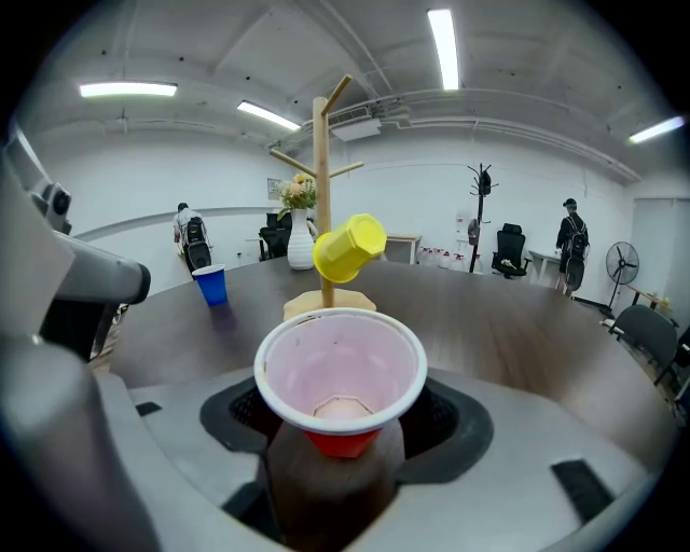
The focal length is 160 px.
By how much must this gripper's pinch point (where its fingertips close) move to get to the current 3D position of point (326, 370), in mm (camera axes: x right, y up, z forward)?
(-6, -8, 0)

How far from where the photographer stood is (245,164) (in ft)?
9.30

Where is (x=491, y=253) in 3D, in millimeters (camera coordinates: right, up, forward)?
(2578, 509, 2277)

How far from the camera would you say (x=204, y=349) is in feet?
0.56

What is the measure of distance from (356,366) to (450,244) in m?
3.28

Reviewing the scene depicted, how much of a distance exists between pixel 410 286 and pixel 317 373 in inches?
13.00

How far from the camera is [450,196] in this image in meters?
2.42

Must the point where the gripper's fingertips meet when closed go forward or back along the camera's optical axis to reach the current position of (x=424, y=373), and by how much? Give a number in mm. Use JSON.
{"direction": "back", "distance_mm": 40}

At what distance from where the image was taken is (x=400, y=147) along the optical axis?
100.92 inches

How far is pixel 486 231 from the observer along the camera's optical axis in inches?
87.87

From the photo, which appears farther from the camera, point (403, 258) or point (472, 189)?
point (403, 258)

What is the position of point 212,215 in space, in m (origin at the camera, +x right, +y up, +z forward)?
(-2.658, 1.372, 2.638)

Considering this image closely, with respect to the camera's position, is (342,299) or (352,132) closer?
(342,299)

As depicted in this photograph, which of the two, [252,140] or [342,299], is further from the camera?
[252,140]

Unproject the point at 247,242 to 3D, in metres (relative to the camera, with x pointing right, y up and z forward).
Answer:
(-2.274, 0.958, 3.447)

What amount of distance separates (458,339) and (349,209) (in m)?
3.73

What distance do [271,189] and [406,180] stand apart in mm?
3170

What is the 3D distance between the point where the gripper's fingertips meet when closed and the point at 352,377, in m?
0.02

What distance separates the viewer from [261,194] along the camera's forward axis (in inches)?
133.67

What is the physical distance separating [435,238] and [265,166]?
13.589 feet

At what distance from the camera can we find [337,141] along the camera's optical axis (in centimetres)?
312.4

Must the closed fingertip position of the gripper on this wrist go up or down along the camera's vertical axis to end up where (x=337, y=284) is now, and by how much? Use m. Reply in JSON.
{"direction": "up", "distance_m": 0.050}

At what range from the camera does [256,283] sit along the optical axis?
1.388 feet

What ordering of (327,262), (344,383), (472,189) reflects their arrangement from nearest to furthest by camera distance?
(344,383), (327,262), (472,189)

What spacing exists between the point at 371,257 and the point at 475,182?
342.7cm

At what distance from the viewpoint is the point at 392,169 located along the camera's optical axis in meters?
2.79

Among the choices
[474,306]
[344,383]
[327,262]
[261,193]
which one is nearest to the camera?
[344,383]
